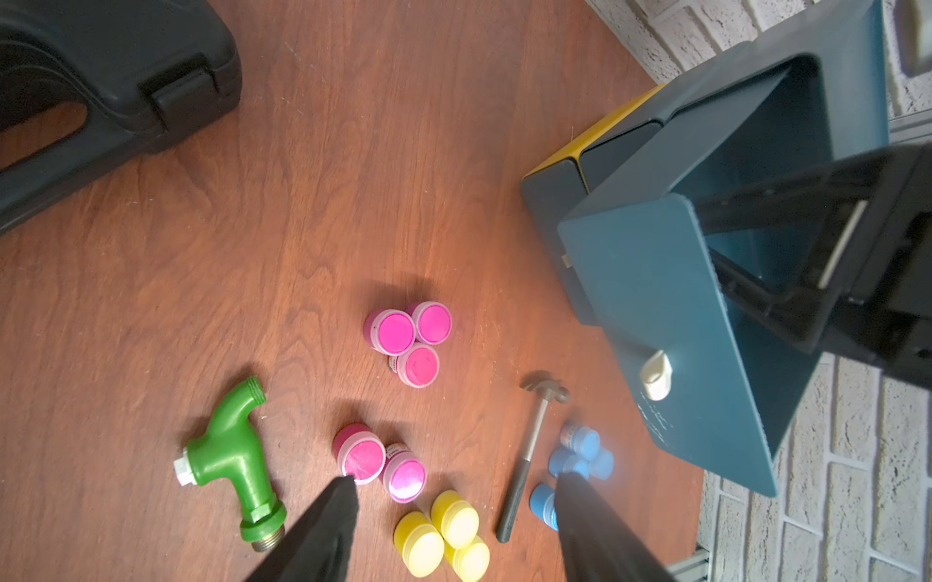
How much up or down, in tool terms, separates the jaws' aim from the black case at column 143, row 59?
11 centimeters up

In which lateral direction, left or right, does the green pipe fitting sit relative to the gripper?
left

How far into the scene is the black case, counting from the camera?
15 centimeters

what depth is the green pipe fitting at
20 centimeters

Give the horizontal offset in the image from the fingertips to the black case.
15 centimeters left

